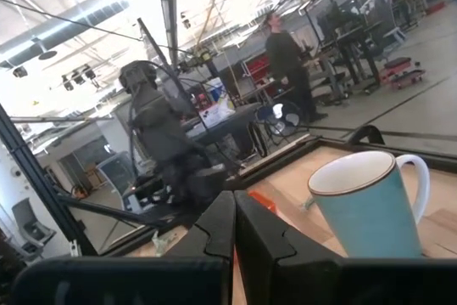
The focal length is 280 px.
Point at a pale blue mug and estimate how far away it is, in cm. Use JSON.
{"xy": [355, 186], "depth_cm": 27.4}
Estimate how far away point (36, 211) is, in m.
3.455
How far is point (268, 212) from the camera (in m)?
0.084
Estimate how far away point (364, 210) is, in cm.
27.4
